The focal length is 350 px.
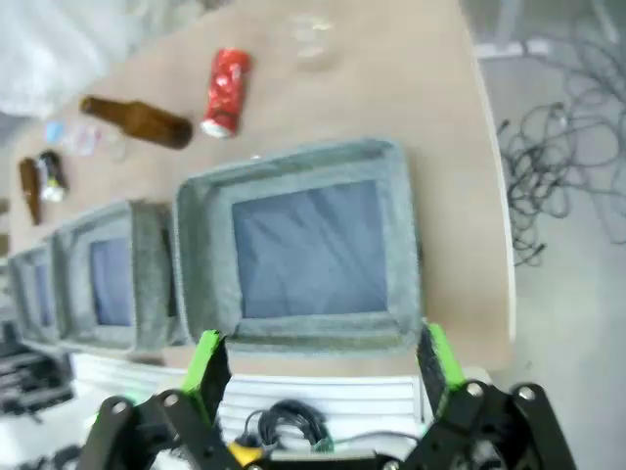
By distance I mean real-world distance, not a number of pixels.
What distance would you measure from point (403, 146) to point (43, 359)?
103.23 inches

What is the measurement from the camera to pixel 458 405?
0.278 feet

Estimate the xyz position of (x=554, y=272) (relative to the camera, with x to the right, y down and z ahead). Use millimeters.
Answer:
(830, 107, 1030)

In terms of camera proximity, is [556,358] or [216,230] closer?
[216,230]

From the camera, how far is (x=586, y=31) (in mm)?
928

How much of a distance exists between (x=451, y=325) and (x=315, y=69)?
37.7cm

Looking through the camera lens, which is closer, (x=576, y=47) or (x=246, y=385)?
(x=246, y=385)

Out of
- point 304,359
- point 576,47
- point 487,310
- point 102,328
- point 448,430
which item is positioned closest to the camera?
point 448,430

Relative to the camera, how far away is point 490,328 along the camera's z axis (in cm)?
37.4

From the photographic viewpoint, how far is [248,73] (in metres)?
0.487

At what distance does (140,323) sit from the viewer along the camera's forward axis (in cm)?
42.9

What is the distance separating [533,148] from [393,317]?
102.3 centimetres

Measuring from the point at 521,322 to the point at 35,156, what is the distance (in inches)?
62.58

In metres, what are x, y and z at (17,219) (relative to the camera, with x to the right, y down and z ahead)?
(-0.857, -0.063, 0.773)

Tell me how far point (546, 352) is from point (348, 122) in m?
1.122

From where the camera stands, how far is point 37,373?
1849 millimetres

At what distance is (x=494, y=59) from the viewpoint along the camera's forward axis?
1.086 metres

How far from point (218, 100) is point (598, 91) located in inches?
53.06

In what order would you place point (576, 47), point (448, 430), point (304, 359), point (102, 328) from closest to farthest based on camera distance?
1. point (448, 430)
2. point (304, 359)
3. point (102, 328)
4. point (576, 47)

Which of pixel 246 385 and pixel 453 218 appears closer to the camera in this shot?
pixel 453 218

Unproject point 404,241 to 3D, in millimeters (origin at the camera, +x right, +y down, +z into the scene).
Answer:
(98, 0, 373)

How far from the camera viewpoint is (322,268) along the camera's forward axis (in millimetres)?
441

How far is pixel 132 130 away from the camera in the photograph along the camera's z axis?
1.395 ft
